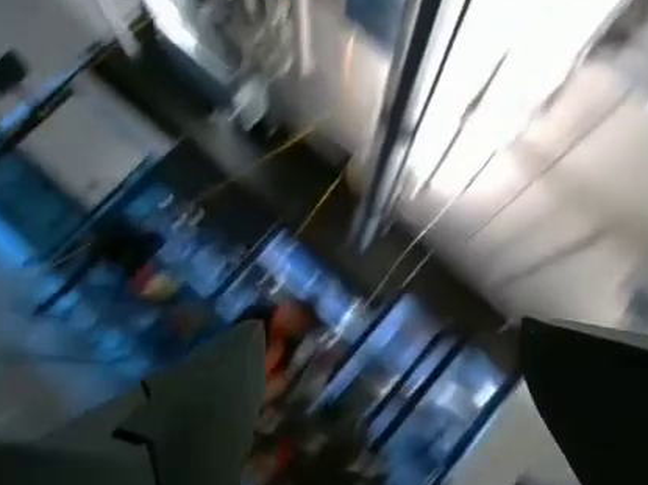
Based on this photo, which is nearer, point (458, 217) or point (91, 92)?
point (458, 217)

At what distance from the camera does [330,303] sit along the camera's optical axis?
342.2 centimetres

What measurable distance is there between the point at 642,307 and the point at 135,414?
2.906 meters

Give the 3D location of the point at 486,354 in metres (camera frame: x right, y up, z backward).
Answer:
(1.108, -0.765, -3.379)

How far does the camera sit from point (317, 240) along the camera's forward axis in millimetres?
3545

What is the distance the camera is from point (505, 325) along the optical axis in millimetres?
3453

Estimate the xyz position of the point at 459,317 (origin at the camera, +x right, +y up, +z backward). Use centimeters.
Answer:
(94.4, -51.9, -345.8)

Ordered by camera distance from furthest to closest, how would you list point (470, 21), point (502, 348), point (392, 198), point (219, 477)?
point (502, 348) → point (392, 198) → point (470, 21) → point (219, 477)

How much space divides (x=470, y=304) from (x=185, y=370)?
359.5cm

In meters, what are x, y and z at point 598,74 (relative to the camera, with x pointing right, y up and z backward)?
(0.916, 0.562, -1.646)

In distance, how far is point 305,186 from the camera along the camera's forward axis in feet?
11.968

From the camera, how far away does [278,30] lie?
2.738 metres

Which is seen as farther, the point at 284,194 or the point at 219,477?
the point at 284,194

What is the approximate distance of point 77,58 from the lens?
3.508m

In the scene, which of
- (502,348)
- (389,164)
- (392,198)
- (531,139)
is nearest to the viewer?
(531,139)

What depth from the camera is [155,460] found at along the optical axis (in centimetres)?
5.9

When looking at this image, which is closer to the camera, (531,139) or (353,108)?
(531,139)

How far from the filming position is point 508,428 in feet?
9.895

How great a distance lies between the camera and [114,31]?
11.751 ft

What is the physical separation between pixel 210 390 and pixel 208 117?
386.8cm

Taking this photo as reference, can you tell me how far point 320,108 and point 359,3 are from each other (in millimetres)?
951

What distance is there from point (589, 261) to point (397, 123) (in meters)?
1.172

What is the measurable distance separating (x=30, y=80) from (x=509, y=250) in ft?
10.654
